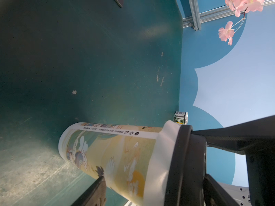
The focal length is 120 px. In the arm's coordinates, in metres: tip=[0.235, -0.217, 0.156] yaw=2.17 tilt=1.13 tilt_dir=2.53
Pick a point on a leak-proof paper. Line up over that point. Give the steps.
Leak-proof paper: at (162, 160)
Where the gripper would land: (72, 143)
Gap right in the picture: about -0.008 m (as if seen from straight overhead; perspective puts the point's pixel right of the landing spot)
Gap up in the picture: about 0.016 m (as if seen from straight overhead; perspective puts the point's pixel below the landing spot)
Picture right, in the arm's axes = (cos(yaw), sin(yaw)) = (cos(2.17), sin(2.17)) = (-0.564, 0.826)
Picture up, in the arm's axes = (-sin(yaw), cos(yaw)) = (-0.826, -0.564)
Move = gap right * picture right + gap up * picture up = -0.008 * (-0.564, 0.826) + 0.016 * (-0.826, -0.564) = (-0.009, -0.016) m
Target = tip + move = (0.235, -0.217) + (-0.009, -0.016) = (0.226, -0.233) m
Length of the move = sqrt((-0.009)^2 + (-0.016)^2) = 0.018 m
Lined up already (within 0.02 m)? 0.018 < 0.02, so yes
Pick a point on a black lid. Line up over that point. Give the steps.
Black lid: at (184, 160)
Where the gripper would land: (72, 143)
Gap right in the picture: about -0.003 m
Gap up in the picture: about 0.018 m (as if seen from straight overhead; perspective puts the point's pixel below the landing spot)
Picture right, in the arm's axes = (cos(yaw), sin(yaw)) = (cos(2.17), sin(2.17)) = (-0.564, 0.826)
Picture up, in the arm's axes = (-sin(yaw), cos(yaw)) = (-0.826, -0.564)
Move = gap right * picture right + gap up * picture up = -0.003 * (-0.564, 0.826) + 0.018 * (-0.826, -0.564) = (-0.013, -0.013) m
Target = tip + move = (0.235, -0.217) + (-0.013, -0.013) = (0.222, -0.230) m
Length of the move = sqrt((-0.013)^2 + (-0.013)^2) = 0.018 m
Lined up already (within 0.02 m)? 0.018 < 0.02, so yes
